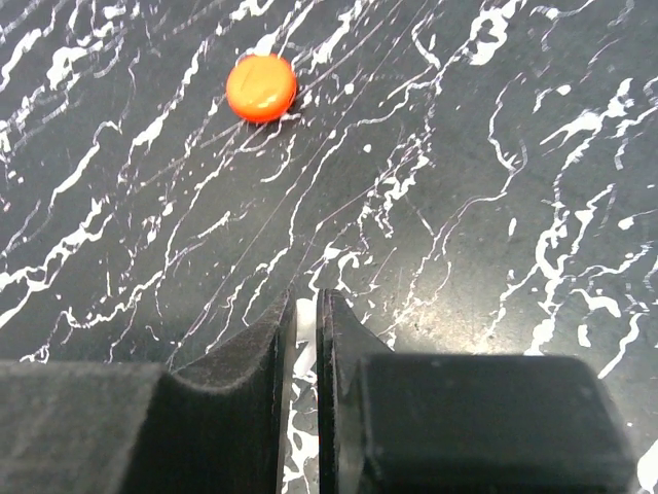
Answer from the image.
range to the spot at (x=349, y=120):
27.4 centimeters
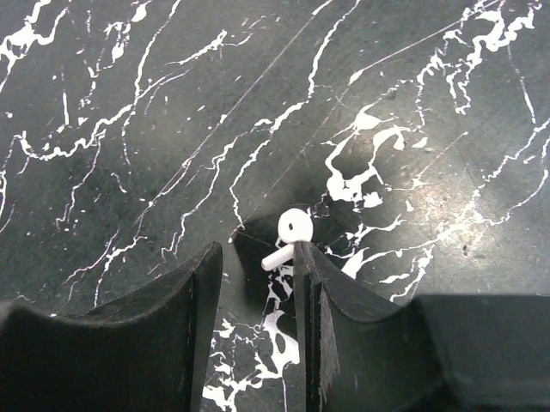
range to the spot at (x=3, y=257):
20.8 centimeters
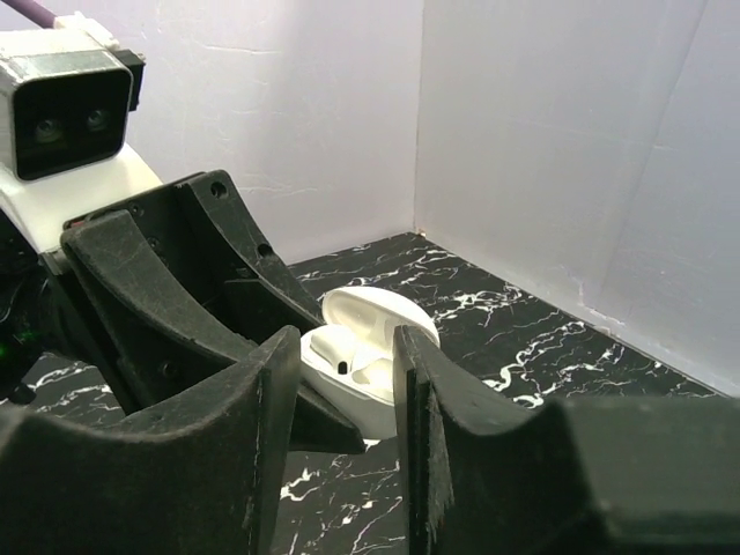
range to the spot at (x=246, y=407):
8.4 centimeters
